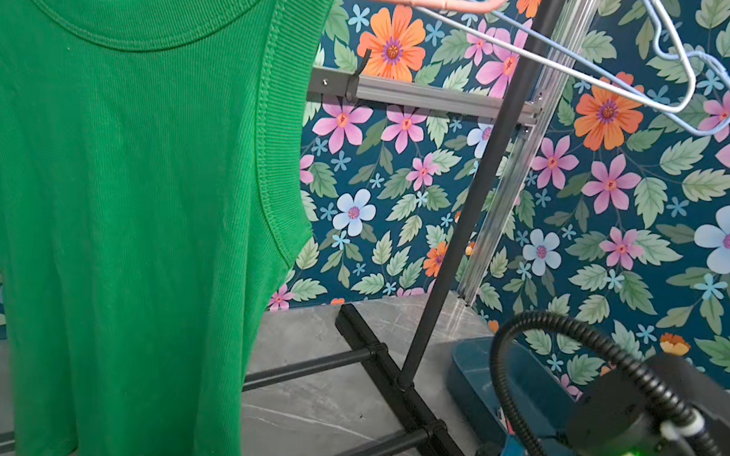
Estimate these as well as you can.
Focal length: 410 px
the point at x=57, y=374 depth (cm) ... 37.2
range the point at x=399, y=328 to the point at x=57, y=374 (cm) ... 56.9
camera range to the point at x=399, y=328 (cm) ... 80.7
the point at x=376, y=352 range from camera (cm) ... 67.5
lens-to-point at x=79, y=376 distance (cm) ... 35.0
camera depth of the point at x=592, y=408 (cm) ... 21.6
